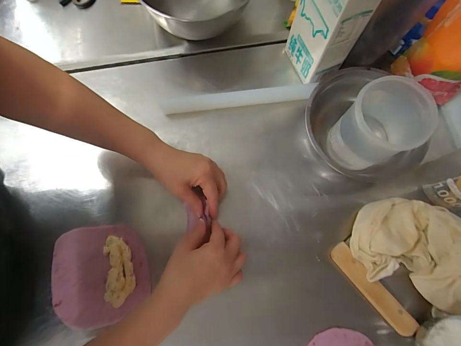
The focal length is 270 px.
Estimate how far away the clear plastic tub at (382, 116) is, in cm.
39.9
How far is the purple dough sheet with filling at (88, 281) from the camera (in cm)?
40.7
